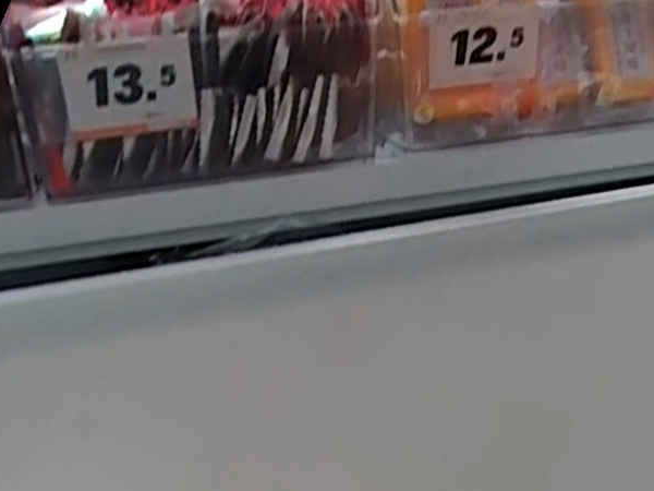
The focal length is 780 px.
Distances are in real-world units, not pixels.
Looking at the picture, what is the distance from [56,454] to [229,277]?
175 millimetres

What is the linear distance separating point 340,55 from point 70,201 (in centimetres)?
20.9

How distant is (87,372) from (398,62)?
309 mm

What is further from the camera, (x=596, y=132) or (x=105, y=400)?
(x=596, y=132)

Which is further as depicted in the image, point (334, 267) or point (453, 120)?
point (453, 120)

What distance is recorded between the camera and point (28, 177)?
1.687 feet

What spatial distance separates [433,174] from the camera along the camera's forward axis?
0.562 meters

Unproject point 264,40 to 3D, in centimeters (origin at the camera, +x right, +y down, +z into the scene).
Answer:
(-4.1, -13.5, 51.3)

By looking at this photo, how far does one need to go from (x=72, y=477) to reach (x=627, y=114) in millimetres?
473

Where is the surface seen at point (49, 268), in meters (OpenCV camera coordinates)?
(-0.194, 0.016, 0.542)

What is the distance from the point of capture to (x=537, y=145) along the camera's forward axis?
58.4 cm

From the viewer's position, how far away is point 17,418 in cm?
50.0

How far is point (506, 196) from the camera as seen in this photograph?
0.591 m

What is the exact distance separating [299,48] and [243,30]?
0.040 m

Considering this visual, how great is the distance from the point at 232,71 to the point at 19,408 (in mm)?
258

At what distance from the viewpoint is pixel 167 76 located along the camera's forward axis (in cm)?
50.0

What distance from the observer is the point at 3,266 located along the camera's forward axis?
534mm

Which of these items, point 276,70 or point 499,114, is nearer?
point 276,70

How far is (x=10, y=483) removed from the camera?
0.520 meters

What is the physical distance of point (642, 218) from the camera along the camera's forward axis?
0.548 metres

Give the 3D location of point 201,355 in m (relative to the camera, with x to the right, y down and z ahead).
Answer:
(-0.085, 0.074, 0.526)
